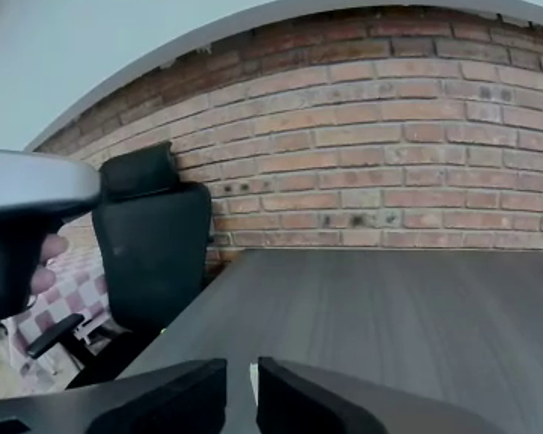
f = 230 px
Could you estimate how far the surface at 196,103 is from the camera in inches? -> 26.5 inches from the camera.
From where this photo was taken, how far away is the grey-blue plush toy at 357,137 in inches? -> I can't find the grey-blue plush toy in this picture.
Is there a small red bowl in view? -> nope
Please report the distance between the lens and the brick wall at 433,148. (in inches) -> 21.2 inches.
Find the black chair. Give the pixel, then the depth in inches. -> 154,253, 26.5 inches
